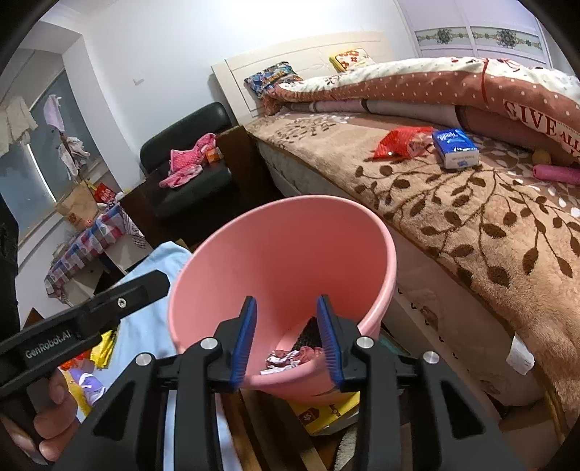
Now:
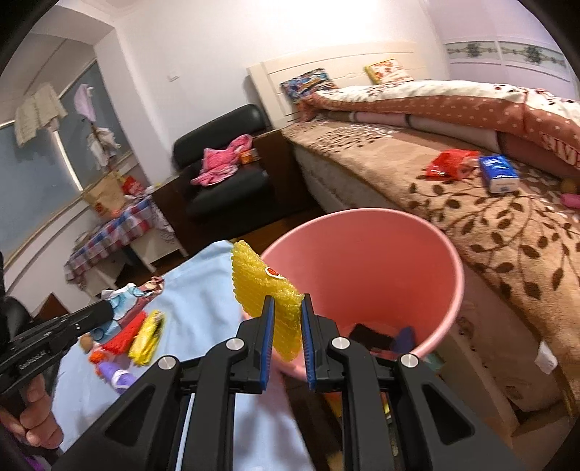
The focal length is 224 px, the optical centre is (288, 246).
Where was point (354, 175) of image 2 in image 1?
[306, 164]
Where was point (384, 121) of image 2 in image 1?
[343, 108]
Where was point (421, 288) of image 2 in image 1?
[365, 278]
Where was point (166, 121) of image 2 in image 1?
[133, 126]
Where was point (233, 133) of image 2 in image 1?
[199, 132]
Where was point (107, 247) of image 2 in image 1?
[83, 257]
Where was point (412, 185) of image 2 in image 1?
[359, 168]
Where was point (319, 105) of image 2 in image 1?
[282, 98]
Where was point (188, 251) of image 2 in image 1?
hidden
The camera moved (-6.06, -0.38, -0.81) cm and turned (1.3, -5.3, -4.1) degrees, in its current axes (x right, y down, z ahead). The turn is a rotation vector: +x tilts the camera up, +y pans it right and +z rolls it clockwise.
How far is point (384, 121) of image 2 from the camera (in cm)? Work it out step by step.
In image 1: (343, 108)
Lens distortion: too large to triangulate
Depth: about 66.7 cm
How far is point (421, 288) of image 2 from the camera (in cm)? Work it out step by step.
In image 1: (365, 278)
Lens distortion: too large to triangulate
Depth: about 24.5 cm
